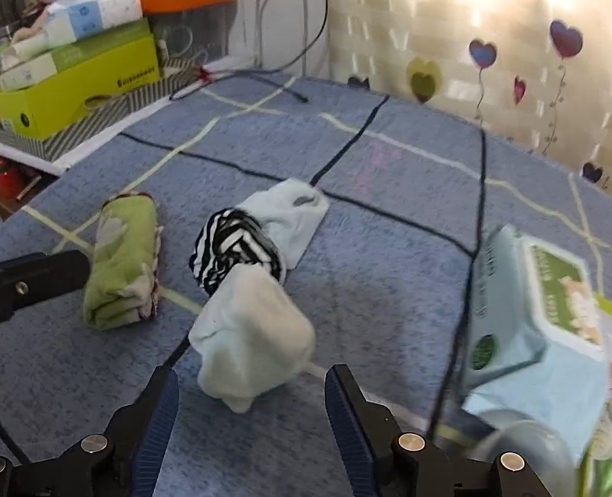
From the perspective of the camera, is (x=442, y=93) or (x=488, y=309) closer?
(x=488, y=309)

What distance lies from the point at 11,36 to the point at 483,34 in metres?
1.020

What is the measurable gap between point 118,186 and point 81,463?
1.076 ft

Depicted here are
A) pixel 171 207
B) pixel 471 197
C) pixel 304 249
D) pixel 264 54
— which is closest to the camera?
pixel 304 249

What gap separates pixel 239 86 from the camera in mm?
523

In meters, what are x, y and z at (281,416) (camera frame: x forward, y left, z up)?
(0.187, 0.012, -0.095)

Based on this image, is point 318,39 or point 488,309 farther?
point 318,39

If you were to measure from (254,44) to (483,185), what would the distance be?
57.1 centimetres

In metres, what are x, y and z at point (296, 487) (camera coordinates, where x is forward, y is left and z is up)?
(0.159, 0.000, -0.126)

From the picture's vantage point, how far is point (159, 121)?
42.6 centimetres

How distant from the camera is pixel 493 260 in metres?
0.241

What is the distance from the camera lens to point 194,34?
596 millimetres

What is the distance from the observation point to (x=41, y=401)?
0.168 m

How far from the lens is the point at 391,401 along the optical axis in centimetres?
19.8

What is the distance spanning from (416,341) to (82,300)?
245mm

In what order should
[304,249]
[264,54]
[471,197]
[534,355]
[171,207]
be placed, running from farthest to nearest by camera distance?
1. [264,54]
2. [471,197]
3. [171,207]
4. [304,249]
5. [534,355]

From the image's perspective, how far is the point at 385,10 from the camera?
1.570 feet

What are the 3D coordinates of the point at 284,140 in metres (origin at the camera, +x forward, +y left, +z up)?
(0.402, 0.023, 0.127)

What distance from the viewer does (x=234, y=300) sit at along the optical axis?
0.608 ft

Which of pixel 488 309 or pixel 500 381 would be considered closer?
pixel 500 381

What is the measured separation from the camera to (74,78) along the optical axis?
406 mm

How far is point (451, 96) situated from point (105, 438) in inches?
23.53

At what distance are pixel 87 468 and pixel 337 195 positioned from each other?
301mm
